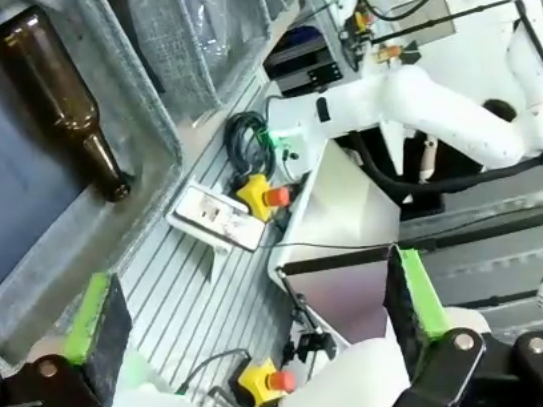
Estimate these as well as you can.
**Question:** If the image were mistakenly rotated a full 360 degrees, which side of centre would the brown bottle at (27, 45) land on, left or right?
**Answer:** Left.

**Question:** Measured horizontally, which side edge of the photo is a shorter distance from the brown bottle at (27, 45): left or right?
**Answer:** Left.

